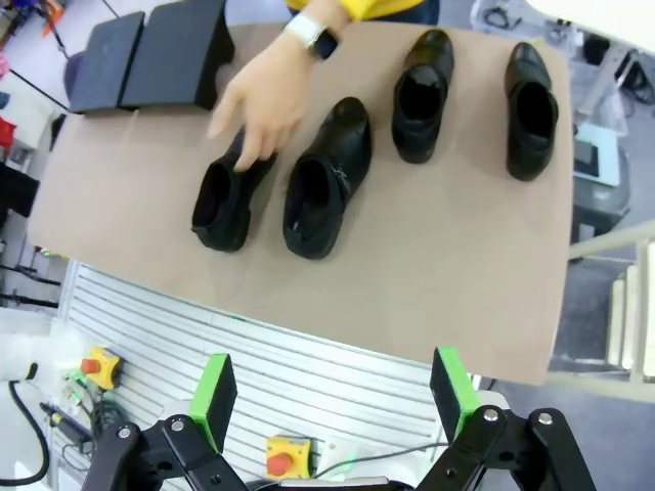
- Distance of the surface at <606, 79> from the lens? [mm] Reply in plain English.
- Looking through the camera, the surface at <606, 79> is about 740 mm away.
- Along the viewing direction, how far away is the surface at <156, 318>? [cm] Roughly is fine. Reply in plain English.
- Measured from the camera, the surface at <156, 318> is 77 cm away.
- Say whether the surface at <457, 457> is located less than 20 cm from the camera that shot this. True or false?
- True.
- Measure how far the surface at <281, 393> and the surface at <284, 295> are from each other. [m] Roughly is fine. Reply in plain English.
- The surface at <284, 295> lies at a distance from the surface at <281, 393> of about 0.23 m.
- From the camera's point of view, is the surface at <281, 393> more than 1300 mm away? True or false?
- False.
